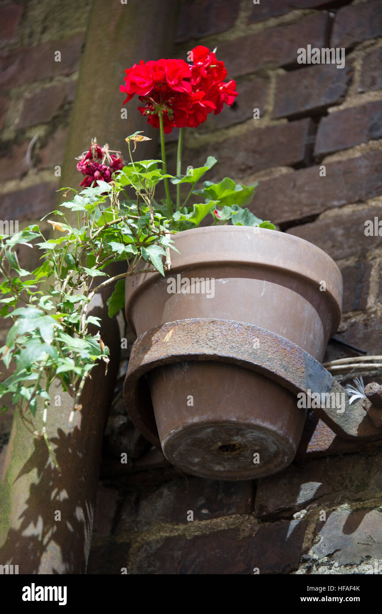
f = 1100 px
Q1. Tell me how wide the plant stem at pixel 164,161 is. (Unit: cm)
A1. Around 0.4 centimetres.

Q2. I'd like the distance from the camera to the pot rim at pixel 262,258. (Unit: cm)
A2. Around 101.5 centimetres.

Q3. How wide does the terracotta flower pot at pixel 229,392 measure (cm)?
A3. Around 17.8 centimetres.

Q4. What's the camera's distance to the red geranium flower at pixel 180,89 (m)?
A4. Around 1.063 metres.

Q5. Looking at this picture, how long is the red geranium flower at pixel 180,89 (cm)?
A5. Around 11.2 centimetres.

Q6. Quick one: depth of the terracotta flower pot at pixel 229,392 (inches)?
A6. Around 38.7 inches.

